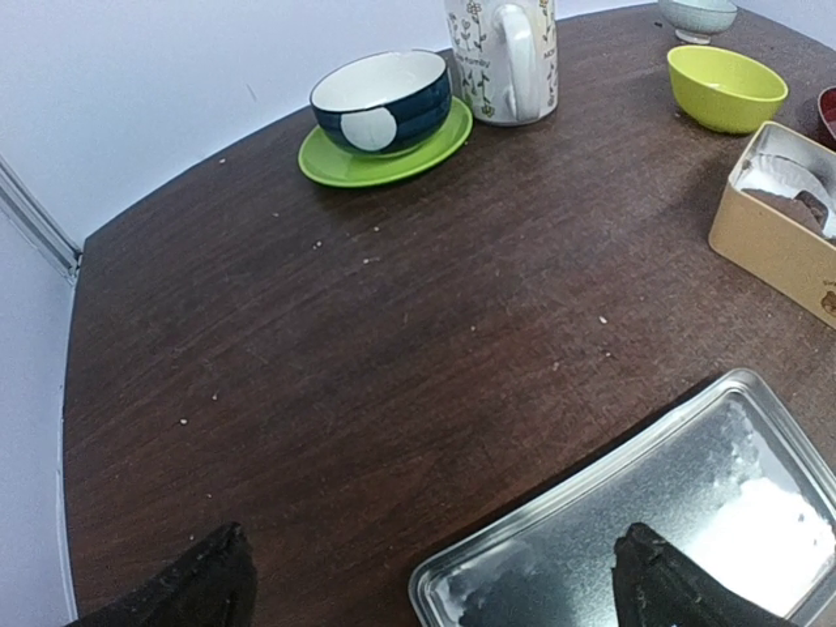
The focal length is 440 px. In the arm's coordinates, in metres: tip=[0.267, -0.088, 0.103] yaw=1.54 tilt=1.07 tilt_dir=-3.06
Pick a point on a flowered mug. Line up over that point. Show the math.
Flowered mug: at (503, 38)
Spot straight below the gripper: (475, 577)
Offset right in the picture ≈ 0.050 m
Offset up in the picture ≈ 0.318 m
Picture right, in the arm's axes = (cos(yaw), sin(yaw)) = (cos(1.54), sin(1.54)) = (0.031, 1.000)
Picture up, in the arm's axes = (-sin(yaw), cos(yaw)) = (-1.000, 0.031)
Move = offset right * picture right + offset up * picture up = 0.050 * (0.031, 1.000) + 0.318 * (-1.000, 0.031) = (-0.316, 0.060) m
Target = tip + move = (0.267, -0.088) + (-0.316, 0.060) = (-0.049, -0.028) m
Distance to move = sqrt((-0.316)^2 + 0.060^2) = 0.322 m
Lined up before the move (within 0.02 m)? 0.322 >= 0.02, so no
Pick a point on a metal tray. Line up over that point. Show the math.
Metal tray: at (726, 477)
Spot straight below the gripper: (475, 577)
Offset right in the picture ≈ 0.119 m
Offset up in the picture ≈ 0.030 m
Picture right, in the arm's axes = (cos(yaw), sin(yaw)) = (cos(1.54), sin(1.54)) = (0.031, 1.000)
Picture up, in the arm's axes = (-sin(yaw), cos(yaw)) = (-1.000, 0.031)
Move = offset right * picture right + offset up * picture up = 0.119 * (0.031, 1.000) + 0.030 * (-1.000, 0.031) = (-0.026, 0.120) m
Target = tip + move = (0.267, -0.088) + (-0.026, 0.120) = (0.241, 0.032) m
Distance to move = sqrt((-0.026)^2 + 0.120^2) = 0.123 m
Lined up before the move (within 0.02 m)? 0.123 >= 0.02, so no
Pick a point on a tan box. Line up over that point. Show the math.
Tan box: at (753, 234)
Spot straight below the gripper: (475, 577)
Offset right in the picture ≈ 0.173 m
Offset up in the picture ≈ 0.151 m
Picture right, in the arm's axes = (cos(yaw), sin(yaw)) = (cos(1.54), sin(1.54)) = (0.031, 1.000)
Picture up, in the arm's axes = (-sin(yaw), cos(yaw)) = (-1.000, 0.031)
Move = offset right * picture right + offset up * picture up = 0.173 * (0.031, 1.000) + 0.151 * (-1.000, 0.031) = (-0.146, 0.178) m
Target = tip + move = (0.267, -0.088) + (-0.146, 0.178) = (0.121, 0.090) m
Distance to move = sqrt((-0.146)^2 + 0.178^2) = 0.230 m
Lined up before the move (within 0.02 m)? 0.230 >= 0.02, so no
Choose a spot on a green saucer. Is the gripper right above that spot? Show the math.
Green saucer: at (327, 163)
Spot straight below the gripper: (475, 577)
Offset right in the picture ≈ -0.105 m
Offset up in the picture ≈ 0.295 m
Picture right, in the arm's axes = (cos(yaw), sin(yaw)) = (cos(1.54), sin(1.54)) = (0.031, 1.000)
Picture up, in the arm's axes = (-sin(yaw), cos(yaw)) = (-1.000, 0.031)
Move = offset right * picture right + offset up * picture up = -0.105 * (0.031, 1.000) + 0.295 * (-1.000, 0.031) = (-0.298, -0.096) m
Target = tip + move = (0.267, -0.088) + (-0.298, -0.096) = (-0.031, -0.184) m
Distance to move = sqrt((-0.298)^2 + (-0.096)^2) = 0.313 m
Lined up (within 0.02 m)? 0.313 >= 0.02, so no
